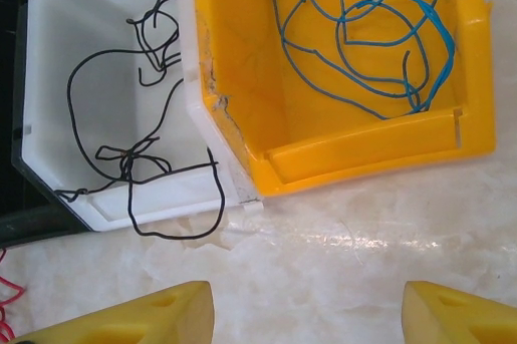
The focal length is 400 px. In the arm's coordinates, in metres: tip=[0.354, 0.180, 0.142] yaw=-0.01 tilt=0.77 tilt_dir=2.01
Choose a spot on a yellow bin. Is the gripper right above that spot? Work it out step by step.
Yellow bin: pixel (385, 153)
Spot straight below the gripper: (399, 267)
Offset right in the picture: about 0.002 m
Offset up in the picture: about 0.055 m
Picture right, in the arm's axes = (cos(yaw), sin(yaw)) = (cos(-0.01), sin(-0.01)) = (1.000, -0.010)
Picture up, in the arm's axes = (-sin(yaw), cos(yaw)) = (0.010, 1.000)
Move = offset right * picture right + offset up * picture up = 0.002 * (1.000, -0.010) + 0.055 * (0.010, 1.000) = (0.003, 0.055) m
New position = tip + move = (0.354, 0.180) + (0.003, 0.055) = (0.357, 0.235) m
Length of the move = sqrt(0.003^2 + 0.055^2) = 0.055 m
Lined up (within 0.02 m)? 0.055 >= 0.02, so no
